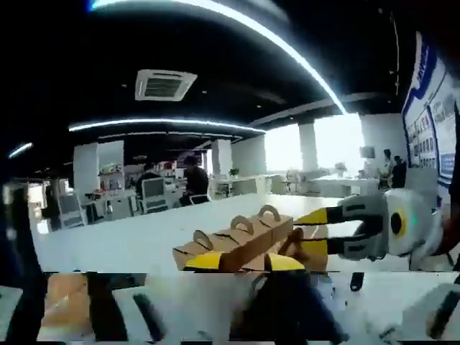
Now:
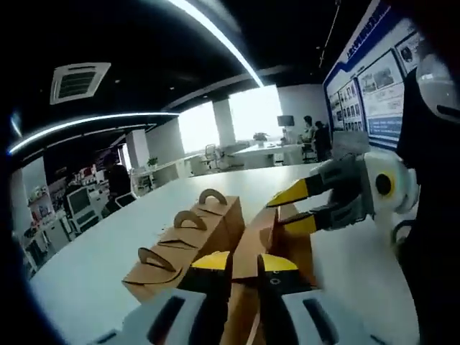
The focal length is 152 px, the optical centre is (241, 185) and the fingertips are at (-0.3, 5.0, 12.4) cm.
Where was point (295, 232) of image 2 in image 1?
[308, 250]
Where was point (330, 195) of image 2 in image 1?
[359, 228]
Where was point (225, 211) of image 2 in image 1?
[274, 225]
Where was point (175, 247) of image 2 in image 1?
[223, 239]
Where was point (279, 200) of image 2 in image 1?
[302, 221]
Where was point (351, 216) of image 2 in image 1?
[367, 251]
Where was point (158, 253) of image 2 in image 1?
[209, 239]
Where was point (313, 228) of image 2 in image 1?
[325, 251]
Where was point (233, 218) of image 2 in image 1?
[281, 233]
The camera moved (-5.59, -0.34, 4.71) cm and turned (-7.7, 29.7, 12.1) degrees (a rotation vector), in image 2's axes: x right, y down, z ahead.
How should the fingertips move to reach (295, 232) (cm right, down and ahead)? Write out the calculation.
In image 1: (308, 250)
Lens distortion: too large to triangulate
Depth by eye ~ 15.4 cm
Right of the camera ~ 5.9 cm
Down from the camera ~ 5.1 cm
Offset = (right, down, depth) - fingertips = (5.9, 5.1, 15.4) - (-0.3, 5.0, 12.4) = (6.2, 0.1, 3.0) cm
Would the fingertips close on that exact spot? no
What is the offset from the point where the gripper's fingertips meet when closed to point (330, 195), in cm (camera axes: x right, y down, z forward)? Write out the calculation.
In image 1: (359, 228)
Lens distortion: too large to triangulate
Depth by eye ~ 19.1 cm
Right of the camera ~ 12.8 cm
Down from the camera ~ 1.5 cm
Offset = (right, down, depth) - fingertips = (12.8, 1.5, 19.1) - (-0.3, 5.0, 12.4) = (13.1, -3.5, 6.7) cm
Would the fingertips close on that exact spot? no
